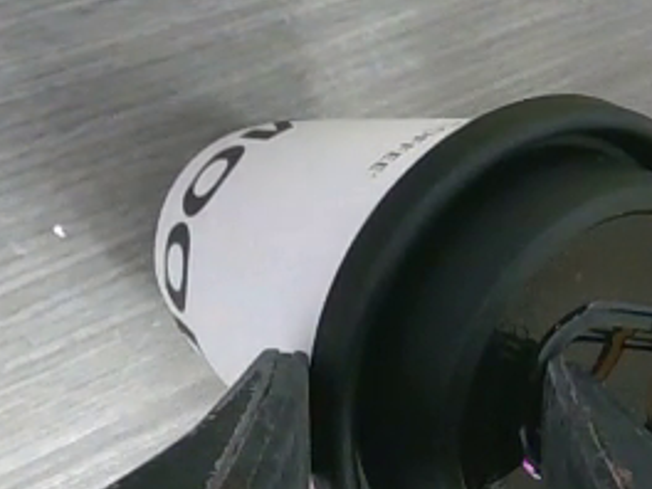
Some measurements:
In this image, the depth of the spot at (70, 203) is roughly 25.0 cm.
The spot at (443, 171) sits 13.7 cm from the camera.
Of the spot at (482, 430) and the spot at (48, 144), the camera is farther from the spot at (48, 144).
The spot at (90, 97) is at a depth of 24.6 cm.
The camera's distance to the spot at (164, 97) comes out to 25.4 cm.
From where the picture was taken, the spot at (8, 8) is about 23.3 cm away.
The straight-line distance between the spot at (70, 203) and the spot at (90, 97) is 2.7 cm.
